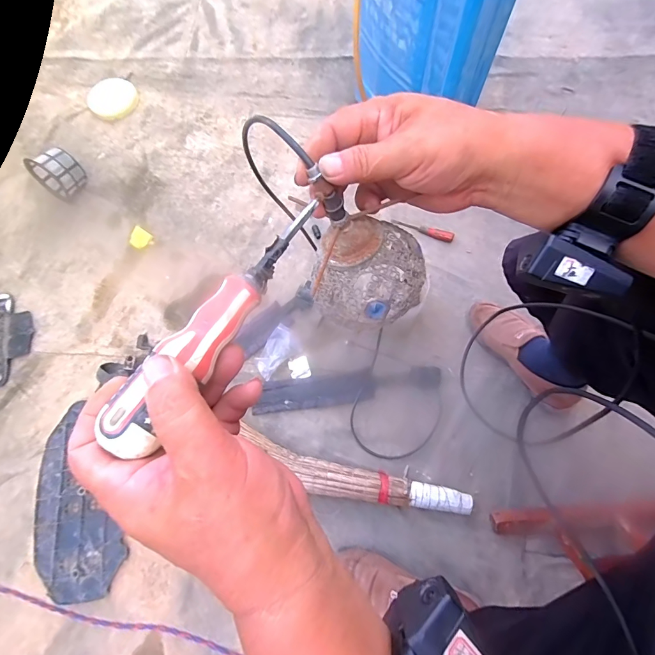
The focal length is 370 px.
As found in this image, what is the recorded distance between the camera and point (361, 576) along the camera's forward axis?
60.2cm

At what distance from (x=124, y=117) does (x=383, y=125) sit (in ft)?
3.434

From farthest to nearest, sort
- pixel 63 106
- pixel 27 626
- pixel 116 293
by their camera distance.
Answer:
pixel 63 106
pixel 116 293
pixel 27 626

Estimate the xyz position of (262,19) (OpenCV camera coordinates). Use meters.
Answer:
(-0.195, -0.916, 1.099)

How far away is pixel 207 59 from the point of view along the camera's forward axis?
106.7cm

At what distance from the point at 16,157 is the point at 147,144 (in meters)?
0.360

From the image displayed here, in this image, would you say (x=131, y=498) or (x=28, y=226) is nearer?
(x=131, y=498)

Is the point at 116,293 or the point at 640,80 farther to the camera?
the point at 640,80

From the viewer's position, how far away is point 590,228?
0.255 metres

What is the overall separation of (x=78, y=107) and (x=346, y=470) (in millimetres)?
1177

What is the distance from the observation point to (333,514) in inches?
26.55

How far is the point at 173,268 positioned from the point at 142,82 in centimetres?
61.3

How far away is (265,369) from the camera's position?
2.475 ft

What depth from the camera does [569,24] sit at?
1.006 meters

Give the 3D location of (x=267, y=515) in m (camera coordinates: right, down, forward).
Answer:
(-0.027, 0.084, 0.166)

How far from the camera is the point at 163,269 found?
2.779 feet

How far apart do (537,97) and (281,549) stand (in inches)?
46.78

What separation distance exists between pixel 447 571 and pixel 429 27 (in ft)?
3.104

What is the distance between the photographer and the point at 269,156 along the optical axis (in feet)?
3.101

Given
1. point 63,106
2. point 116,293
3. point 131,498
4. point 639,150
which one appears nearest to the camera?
point 131,498

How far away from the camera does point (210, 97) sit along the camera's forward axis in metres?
1.018

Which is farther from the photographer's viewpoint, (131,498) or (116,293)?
(116,293)

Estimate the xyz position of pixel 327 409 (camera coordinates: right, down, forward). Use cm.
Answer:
(-0.1, 16.4, 73.7)
